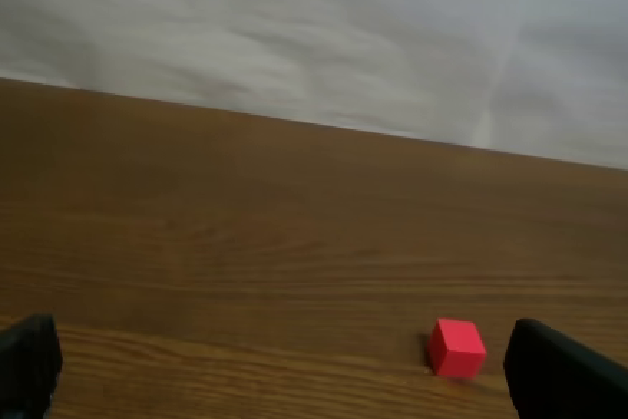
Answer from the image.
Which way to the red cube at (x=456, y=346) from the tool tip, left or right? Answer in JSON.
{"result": "right"}
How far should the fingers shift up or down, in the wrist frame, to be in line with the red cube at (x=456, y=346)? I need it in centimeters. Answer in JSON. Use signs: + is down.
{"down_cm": 15.9}
